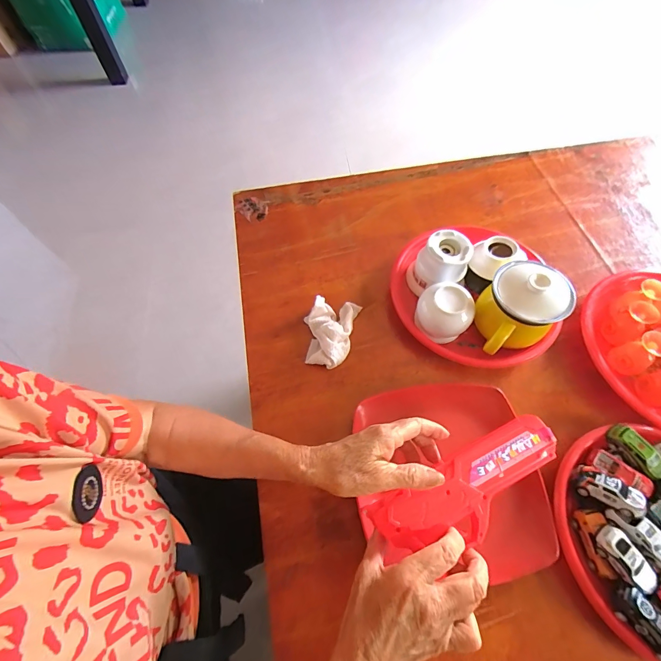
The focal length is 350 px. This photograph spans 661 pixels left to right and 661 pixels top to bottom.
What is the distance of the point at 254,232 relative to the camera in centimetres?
59.6

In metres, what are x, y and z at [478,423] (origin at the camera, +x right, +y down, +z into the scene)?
(0.187, 0.117, 0.438)

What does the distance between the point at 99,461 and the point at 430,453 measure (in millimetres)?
300

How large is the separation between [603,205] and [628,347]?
0.31m

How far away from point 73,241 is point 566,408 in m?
1.99

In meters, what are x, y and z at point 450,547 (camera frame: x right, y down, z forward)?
(0.099, 0.180, 0.287)

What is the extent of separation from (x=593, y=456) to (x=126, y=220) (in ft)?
5.86

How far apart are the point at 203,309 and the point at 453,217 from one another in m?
0.81

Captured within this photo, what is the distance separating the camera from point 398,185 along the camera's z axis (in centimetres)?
64.8

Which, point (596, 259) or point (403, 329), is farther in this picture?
point (596, 259)

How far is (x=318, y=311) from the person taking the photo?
0.50 m

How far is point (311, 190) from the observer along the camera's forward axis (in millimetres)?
644

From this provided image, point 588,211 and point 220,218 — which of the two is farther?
point 220,218

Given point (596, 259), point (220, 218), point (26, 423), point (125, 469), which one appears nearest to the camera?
point (26, 423)

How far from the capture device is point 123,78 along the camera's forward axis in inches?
67.27

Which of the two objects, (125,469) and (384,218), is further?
(384,218)

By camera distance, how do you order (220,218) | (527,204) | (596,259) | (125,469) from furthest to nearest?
(220,218) > (527,204) > (596,259) > (125,469)

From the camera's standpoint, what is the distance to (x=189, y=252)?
4.286 ft

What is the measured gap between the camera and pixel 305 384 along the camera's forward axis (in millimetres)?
469

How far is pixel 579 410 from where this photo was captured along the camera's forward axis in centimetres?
44.9

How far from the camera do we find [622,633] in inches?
12.95

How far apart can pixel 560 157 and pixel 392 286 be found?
1.571 feet

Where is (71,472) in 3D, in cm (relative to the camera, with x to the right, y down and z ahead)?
(-18.4, 10.1, 24.6)
